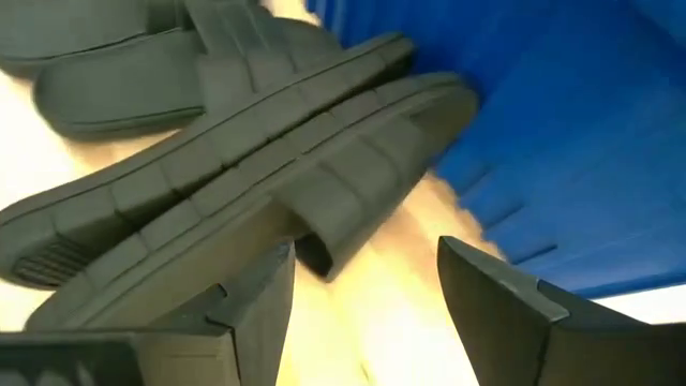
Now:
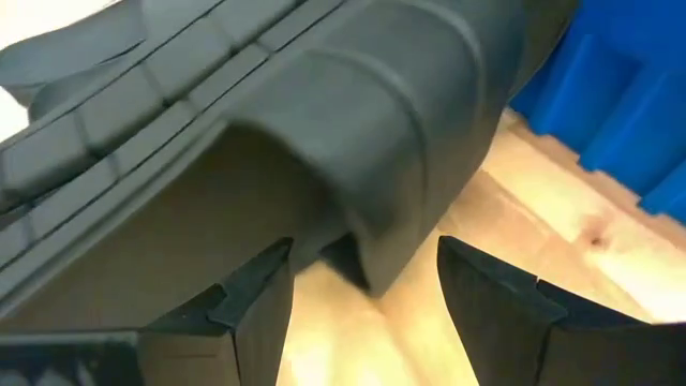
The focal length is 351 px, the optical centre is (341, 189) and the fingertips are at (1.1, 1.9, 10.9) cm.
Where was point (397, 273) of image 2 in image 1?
[342, 268]
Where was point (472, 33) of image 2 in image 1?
[402, 160]
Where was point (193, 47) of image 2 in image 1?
[242, 132]
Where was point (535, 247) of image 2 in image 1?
[422, 251]
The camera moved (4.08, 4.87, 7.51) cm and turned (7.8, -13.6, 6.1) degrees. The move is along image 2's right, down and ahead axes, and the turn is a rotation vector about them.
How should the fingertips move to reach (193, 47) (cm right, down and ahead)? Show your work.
In image 1: (242, 132)
Lens distortion: small
Corrected for the turn = (242, 132) rotated by (-7.8, 13.6, -6.1) degrees = (326, 188)
Disparity in y = 188 - 47 = 141 px
Pixels from centre = 188 - 189 = -1 px
Depth = (focal length × move down - pixels from centre × move ahead) / disparity = (351 × 4.87 - (-1) × 7.51) / 141 = (1709.37 - (-7.51)) / 141 = 1716.88 / 141 = 12.2 cm
Right of the camera = (x - centre x) × depth / focal length = (193 - 341) × 12.2 / 351 = -5.1 cm
Down from the camera = (y - centre y) × depth / focal length = (47 - 189) × 12.2 / 351 = -4.9 cm
Offset = (right, down, depth) - fingertips = (-5.1, -4.9, 12.2) - (1.1, 1.9, 10.9) = (-6.2, -6.8, 1.3) cm
Between the fingers? no
